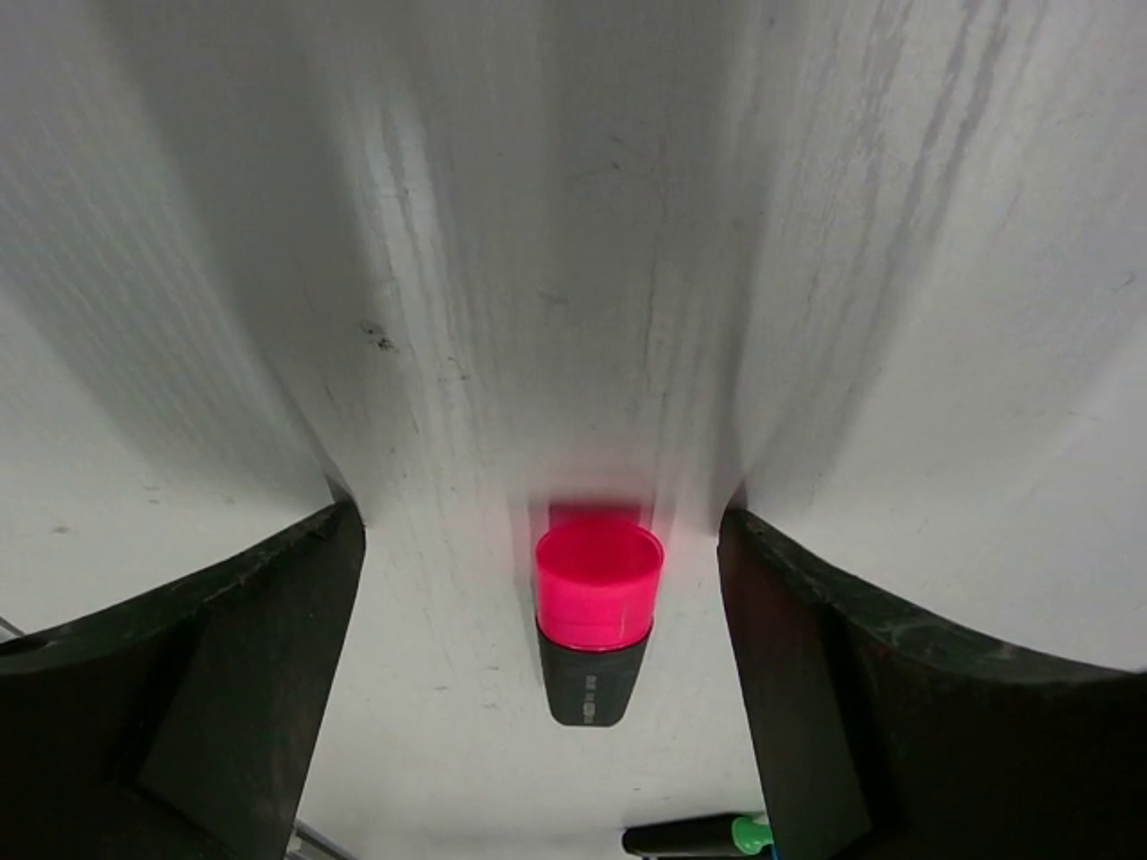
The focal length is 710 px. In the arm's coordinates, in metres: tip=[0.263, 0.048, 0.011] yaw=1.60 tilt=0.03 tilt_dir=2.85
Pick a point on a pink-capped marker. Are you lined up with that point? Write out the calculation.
Pink-capped marker: at (599, 563)
Spot straight below the gripper: (534, 515)
Error right in the picture ~ 0.014 m
Error up in the picture ~ 0.001 m
Picture right, in the arm's axes = (cos(yaw), sin(yaw)) = (cos(1.60), sin(1.60)) = (-0.029, 1.000)
Picture up, in the arm's axes = (-sin(yaw), cos(yaw)) = (-1.000, -0.029)
Move = error right * picture right + error up * picture up = 0.014 * (-0.029, 1.000) + 0.001 * (-1.000, -0.029) = (-0.001, 0.014) m
New position = tip + move = (0.263, 0.048) + (-0.001, 0.014) = (0.262, 0.062) m
Distance to move = sqrt((-0.001)**2 + 0.014**2) = 0.014 m
Lined up (within 0.02 m)? 0.014 < 0.02, so yes
